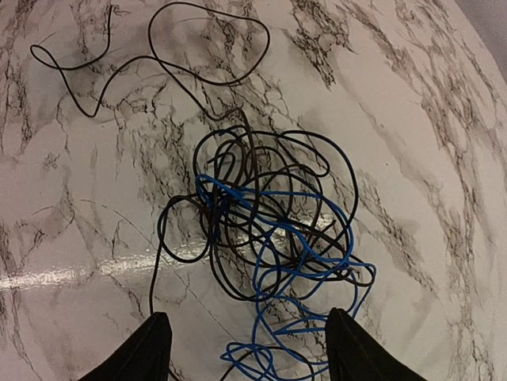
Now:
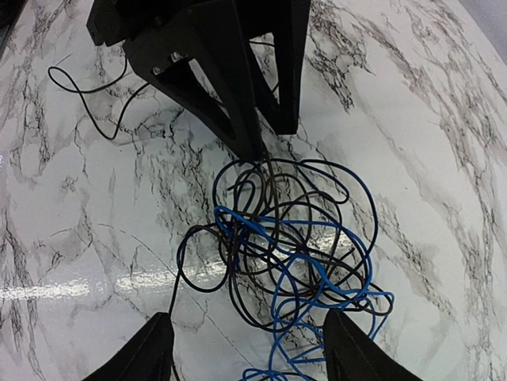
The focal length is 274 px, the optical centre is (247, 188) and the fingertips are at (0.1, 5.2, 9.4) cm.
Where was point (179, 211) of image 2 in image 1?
[160, 184]
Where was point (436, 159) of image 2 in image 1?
[418, 137]
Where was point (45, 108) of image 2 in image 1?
[27, 87]
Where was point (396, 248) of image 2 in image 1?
[377, 222]
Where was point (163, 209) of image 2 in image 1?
[145, 182]
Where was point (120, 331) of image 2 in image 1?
[104, 308]
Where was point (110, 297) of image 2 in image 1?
[92, 273]
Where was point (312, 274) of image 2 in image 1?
[293, 246]
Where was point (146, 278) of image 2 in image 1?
[128, 252]
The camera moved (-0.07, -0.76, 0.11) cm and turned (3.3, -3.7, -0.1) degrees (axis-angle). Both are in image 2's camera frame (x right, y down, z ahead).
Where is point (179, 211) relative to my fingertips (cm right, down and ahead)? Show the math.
Same point in image 1: (160, 184)
Lens distortion: small
Corrected for the turn = (160, 184) rotated by (-3.3, 3.7, 0.1) degrees = (179, 200)
Parallax in y = 200 − 211 = -11 px
Pixels from centre = 200 − 188 = 12 px
Depth = (focal length × move down − pixels from centre × move ahead) ÷ parallax = (274 × (-0.76) − 12 × 0.11) ÷ (-11) = (-208.24 − 1.32) ÷ (-11) = -209.56 ÷ (-11) = 19.1 cm
Right of the camera = (x − centre x) × depth ÷ focal length = (179 − 247) × 19.1 ÷ 274 = -4.7 cm
Down from the camera = (y − centre y) × depth ÷ focal length = (211 − 188) × 19.1 ÷ 274 = 1.6 cm
From the fingertips = (right, down, depth) − fingertips = (-4.7, 1.6, 19.1) − (0.1, 5.2, 9.4) = (-4.8, -3.6, 9.7) cm
If I closed now, would that point be between the fingertips? no
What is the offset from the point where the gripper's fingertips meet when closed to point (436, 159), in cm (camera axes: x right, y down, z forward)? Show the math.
Same point in image 1: (418, 137)
Lens distortion: too large to triangulate
Estimated depth ≈ 20.1 cm
Right of the camera ≈ 16.8 cm
Down from the camera ≈ -2.6 cm
From the fingertips = (right, down, depth) − fingertips = (16.8, -2.6, 20.1) − (0.1, 5.2, 9.4) = (16.7, -7.8, 10.7) cm
If I closed now, would that point be between the fingertips? no
